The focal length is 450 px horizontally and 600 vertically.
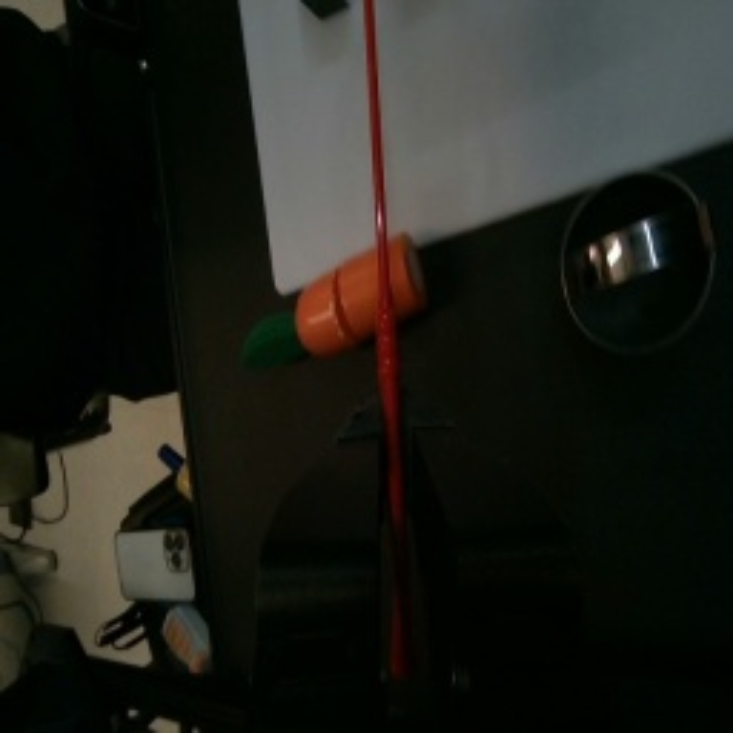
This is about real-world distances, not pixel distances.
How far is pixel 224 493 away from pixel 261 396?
0.230 ft

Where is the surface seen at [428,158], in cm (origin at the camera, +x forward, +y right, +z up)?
(24.9, 3.3, 8.7)

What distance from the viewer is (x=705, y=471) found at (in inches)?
7.77

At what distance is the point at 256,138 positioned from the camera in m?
0.30

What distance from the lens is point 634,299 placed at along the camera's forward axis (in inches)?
8.04

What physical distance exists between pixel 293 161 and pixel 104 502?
4.572 ft

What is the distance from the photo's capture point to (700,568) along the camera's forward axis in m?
0.20

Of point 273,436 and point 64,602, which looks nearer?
point 273,436

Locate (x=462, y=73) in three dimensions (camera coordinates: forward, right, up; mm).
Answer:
(237, 50, 117)

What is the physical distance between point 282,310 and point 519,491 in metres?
0.24

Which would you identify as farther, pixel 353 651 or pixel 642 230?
pixel 642 230

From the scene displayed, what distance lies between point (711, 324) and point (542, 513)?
169 millimetres

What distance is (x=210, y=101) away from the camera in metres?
0.32

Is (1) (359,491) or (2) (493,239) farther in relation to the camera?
(2) (493,239)

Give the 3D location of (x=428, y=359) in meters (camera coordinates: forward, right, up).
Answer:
(0.256, 0.033, 0.003)

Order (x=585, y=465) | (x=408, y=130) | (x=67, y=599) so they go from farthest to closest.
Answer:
(x=67, y=599) → (x=408, y=130) → (x=585, y=465)

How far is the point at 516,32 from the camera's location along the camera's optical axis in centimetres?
22.3

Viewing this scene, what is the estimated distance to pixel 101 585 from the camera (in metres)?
1.41

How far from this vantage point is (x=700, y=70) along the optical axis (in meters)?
0.19

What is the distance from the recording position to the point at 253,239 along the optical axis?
0.31 metres

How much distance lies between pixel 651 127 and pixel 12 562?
6.988ft

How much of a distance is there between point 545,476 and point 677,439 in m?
0.06

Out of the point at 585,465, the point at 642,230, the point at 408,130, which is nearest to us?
the point at 642,230
